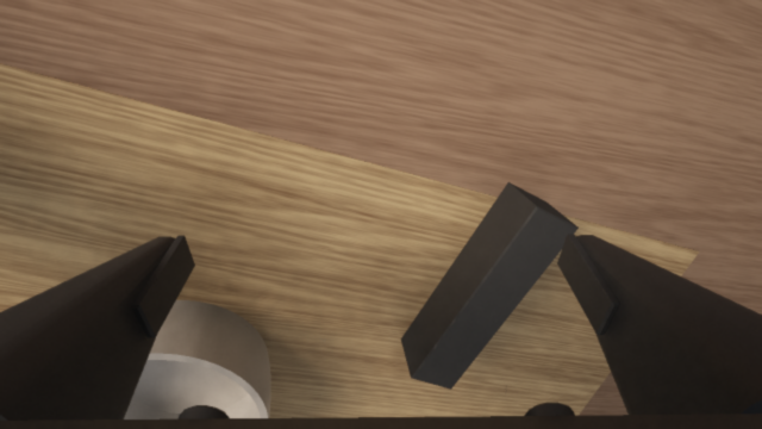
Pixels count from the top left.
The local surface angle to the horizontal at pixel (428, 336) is 90°.
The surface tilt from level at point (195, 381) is 0°.
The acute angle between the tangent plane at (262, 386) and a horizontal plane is 88°.
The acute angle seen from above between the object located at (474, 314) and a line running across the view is 61°.
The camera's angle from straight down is 28°.
